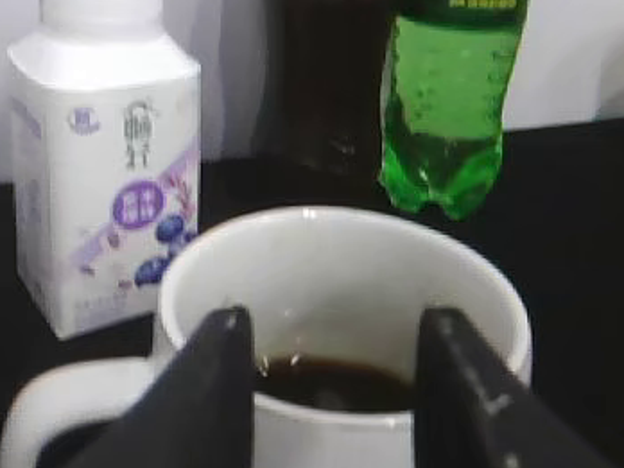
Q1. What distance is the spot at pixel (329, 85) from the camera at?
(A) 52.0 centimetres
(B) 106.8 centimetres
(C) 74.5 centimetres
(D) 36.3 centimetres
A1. (D) 36.3 centimetres

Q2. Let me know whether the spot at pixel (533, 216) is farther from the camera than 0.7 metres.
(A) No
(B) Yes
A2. (A) No

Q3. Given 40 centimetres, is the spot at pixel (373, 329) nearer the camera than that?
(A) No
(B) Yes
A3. (B) Yes

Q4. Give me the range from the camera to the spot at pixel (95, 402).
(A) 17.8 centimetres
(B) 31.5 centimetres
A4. (A) 17.8 centimetres

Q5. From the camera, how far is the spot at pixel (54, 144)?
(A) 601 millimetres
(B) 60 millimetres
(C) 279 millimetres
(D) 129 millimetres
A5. (C) 279 millimetres

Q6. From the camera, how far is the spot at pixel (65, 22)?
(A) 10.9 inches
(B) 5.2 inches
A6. (A) 10.9 inches

